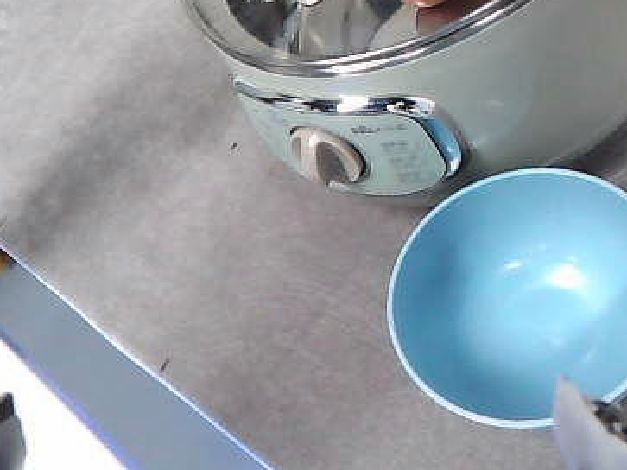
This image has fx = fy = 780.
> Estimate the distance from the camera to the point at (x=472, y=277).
Roughly 0.387 metres.
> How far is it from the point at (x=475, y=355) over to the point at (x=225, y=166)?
Roughly 0.230 metres.
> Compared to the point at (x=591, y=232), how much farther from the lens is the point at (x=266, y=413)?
Roughly 0.064 metres.
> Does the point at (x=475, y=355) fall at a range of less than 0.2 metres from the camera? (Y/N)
N.
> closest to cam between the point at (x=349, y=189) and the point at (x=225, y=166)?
The point at (x=349, y=189).
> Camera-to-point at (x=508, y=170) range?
Roughly 0.376 metres.
